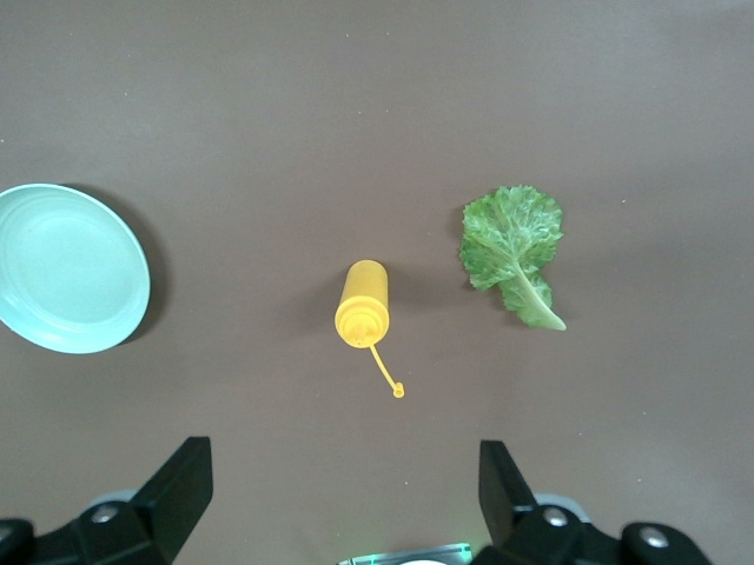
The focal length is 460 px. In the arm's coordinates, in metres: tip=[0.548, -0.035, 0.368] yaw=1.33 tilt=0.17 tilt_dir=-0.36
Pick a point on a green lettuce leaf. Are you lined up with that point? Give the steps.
Green lettuce leaf: at (511, 226)
Where the gripper would land: (373, 245)
Offset right in the picture ≈ 0.151 m
Offset up in the picture ≈ 0.023 m
Picture right, in the arm's axes = (cos(yaw), sin(yaw)) = (cos(1.33), sin(1.33)) = (0.238, 0.971)
Picture up, in the arm's axes = (-sin(yaw), cos(yaw)) = (-0.971, 0.238)
Move = offset right * picture right + offset up * picture up = 0.151 * (0.238, 0.971) + 0.023 * (-0.971, 0.238) = (0.014, 0.152) m
New position = tip + move = (0.548, -0.035) + (0.014, 0.152) = (0.562, 0.117) m
Distance to move = sqrt(0.014^2 + 0.152^2) = 0.153 m
Lined up (within 0.02 m)? 0.153 >= 0.02, so no
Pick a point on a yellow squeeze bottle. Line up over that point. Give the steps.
Yellow squeeze bottle: at (362, 317)
Where the gripper would land: (373, 245)
Offset right in the picture ≈ -0.007 m
Offset up in the picture ≈ -0.032 m
Picture right, in the arm's axes = (cos(yaw), sin(yaw)) = (cos(1.33), sin(1.33)) = (0.238, 0.971)
Picture up, in the arm's axes = (-sin(yaw), cos(yaw)) = (-0.971, 0.238)
Move = offset right * picture right + offset up * picture up = -0.007 * (0.238, 0.971) + (-0.032) * (-0.971, 0.238) = (0.029, -0.014) m
New position = tip + move = (0.548, -0.035) + (0.029, -0.014) = (0.577, -0.049) m
Distance to move = sqrt(0.029^2 + (-0.014)^2) = 0.032 m
Already lined up (within 0.02 m)? 0.032 >= 0.02, so no
